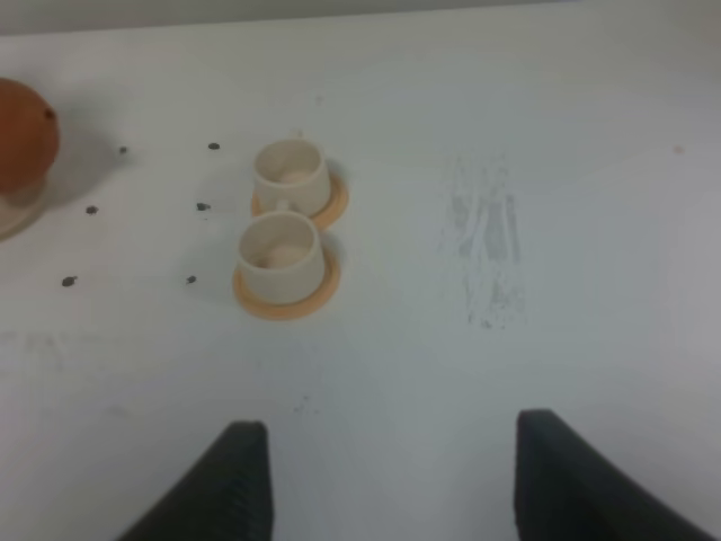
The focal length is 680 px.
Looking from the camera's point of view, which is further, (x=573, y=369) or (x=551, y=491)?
(x=573, y=369)

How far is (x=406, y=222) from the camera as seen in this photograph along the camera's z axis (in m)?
0.496

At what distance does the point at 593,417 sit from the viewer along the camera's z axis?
0.382 meters

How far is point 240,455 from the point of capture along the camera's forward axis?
3.98 inches

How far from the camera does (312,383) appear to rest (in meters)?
0.414

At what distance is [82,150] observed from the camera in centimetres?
58.7

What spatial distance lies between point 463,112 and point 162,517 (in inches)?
20.76

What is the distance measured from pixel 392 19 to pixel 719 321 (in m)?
0.429

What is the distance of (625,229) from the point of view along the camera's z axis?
471 mm

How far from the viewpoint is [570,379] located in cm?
40.0

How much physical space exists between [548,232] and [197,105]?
33.4 centimetres

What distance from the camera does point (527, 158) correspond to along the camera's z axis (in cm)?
52.8

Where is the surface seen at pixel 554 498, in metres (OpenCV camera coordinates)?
(0.028, 0.031, 0.096)

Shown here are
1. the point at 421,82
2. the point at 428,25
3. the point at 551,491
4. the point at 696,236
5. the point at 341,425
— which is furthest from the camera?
the point at 428,25

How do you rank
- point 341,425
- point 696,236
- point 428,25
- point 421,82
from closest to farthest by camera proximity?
point 341,425 < point 696,236 < point 421,82 < point 428,25

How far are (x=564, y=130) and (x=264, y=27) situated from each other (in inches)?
12.92

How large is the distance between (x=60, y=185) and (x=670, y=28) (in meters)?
0.552

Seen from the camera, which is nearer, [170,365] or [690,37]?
[170,365]

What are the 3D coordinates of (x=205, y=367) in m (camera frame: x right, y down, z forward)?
(-0.096, 0.058, 0.429)

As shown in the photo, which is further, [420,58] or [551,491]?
[420,58]

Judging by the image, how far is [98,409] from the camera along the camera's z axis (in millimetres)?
416

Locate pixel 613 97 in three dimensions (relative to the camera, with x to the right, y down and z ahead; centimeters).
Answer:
(21.1, -14.7, 56.6)

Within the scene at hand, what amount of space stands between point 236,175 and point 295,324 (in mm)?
163
